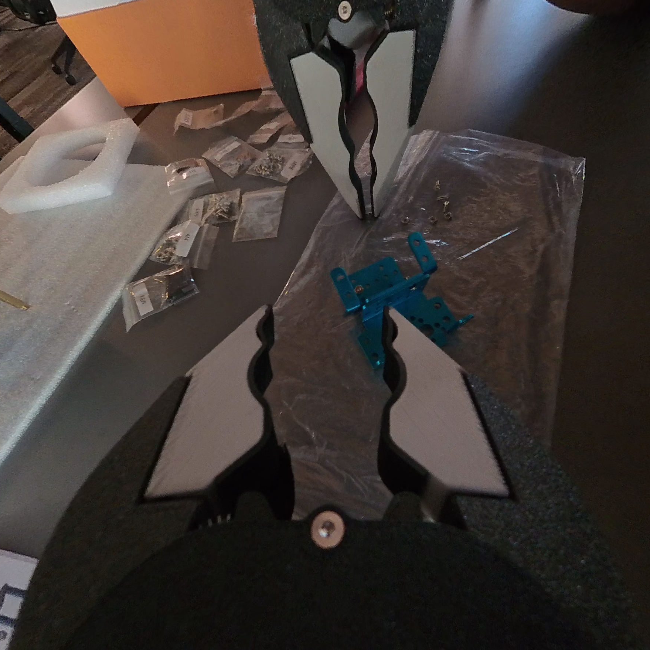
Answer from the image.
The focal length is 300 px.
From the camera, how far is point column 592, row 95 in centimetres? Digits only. 25.2
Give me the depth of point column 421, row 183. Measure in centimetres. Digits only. 24.1
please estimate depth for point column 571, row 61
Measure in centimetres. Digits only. 27.8
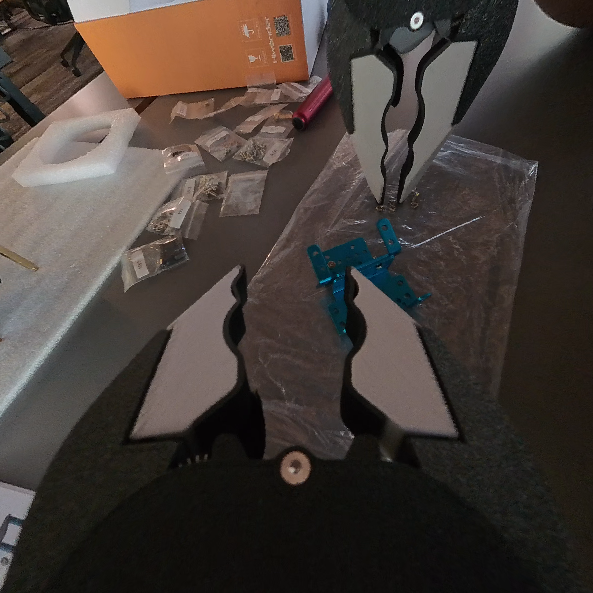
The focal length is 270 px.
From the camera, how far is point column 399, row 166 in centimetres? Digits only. 24.7
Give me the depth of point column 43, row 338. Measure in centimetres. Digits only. 21.7
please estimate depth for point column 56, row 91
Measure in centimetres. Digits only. 238.6
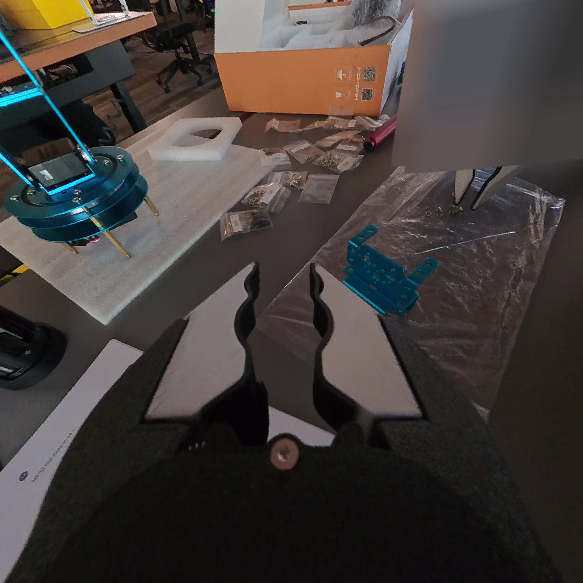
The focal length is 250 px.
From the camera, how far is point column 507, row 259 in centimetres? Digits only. 23.5
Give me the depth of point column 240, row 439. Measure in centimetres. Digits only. 17.3
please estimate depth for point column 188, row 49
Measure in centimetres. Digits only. 306.6
